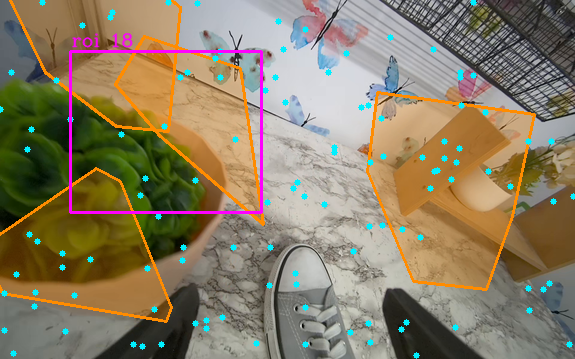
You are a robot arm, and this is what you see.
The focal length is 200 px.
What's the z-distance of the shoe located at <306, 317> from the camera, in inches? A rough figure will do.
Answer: 9
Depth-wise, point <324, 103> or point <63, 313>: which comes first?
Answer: point <63, 313>
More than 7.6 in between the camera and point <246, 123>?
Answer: yes
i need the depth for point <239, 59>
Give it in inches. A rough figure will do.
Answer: 17
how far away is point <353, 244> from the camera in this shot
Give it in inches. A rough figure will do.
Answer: 14
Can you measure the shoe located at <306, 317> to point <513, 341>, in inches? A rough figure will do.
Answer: 17
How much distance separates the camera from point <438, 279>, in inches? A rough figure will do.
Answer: 15
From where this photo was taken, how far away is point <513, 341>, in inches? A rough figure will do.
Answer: 15
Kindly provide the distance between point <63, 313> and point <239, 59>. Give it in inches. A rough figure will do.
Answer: 18
